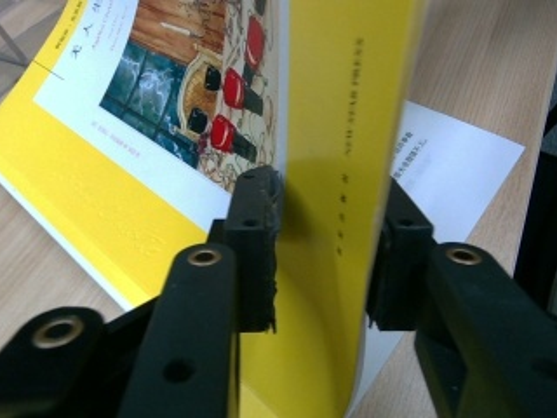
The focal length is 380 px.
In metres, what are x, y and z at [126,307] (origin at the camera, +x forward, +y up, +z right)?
(0.142, -0.037, -0.057)

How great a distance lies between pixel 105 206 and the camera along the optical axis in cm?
17.4

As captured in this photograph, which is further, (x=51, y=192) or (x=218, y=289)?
(x=51, y=192)

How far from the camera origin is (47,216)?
17.7 centimetres

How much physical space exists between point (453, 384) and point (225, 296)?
0.140ft

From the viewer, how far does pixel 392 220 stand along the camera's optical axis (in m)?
0.080

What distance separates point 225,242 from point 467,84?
0.538 ft

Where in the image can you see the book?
[178,112]

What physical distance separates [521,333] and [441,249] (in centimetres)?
2.5

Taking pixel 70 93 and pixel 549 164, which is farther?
pixel 549 164

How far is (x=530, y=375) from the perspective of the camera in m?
0.047

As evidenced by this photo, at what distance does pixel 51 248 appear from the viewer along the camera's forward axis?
0.169 m

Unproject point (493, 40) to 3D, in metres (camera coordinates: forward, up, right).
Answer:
(0.201, 0.091, 0.116)

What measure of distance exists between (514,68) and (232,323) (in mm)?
200

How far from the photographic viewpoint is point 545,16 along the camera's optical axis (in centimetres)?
20.5

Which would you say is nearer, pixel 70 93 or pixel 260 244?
pixel 260 244

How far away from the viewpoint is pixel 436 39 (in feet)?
0.683

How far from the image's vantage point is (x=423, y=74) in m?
0.194
